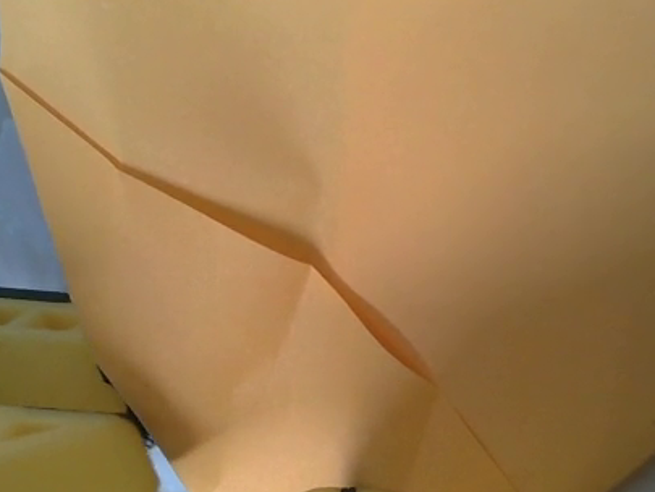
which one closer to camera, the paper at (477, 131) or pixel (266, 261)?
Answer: The paper at (477, 131)
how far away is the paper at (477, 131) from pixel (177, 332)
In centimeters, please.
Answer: ~5.5 cm
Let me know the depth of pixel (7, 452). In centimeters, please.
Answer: ~8.1 cm
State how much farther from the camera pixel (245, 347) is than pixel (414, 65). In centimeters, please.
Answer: ~2.5 cm
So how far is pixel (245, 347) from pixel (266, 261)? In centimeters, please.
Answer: ~1.5 cm
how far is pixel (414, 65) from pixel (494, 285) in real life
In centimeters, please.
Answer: ~2.4 cm
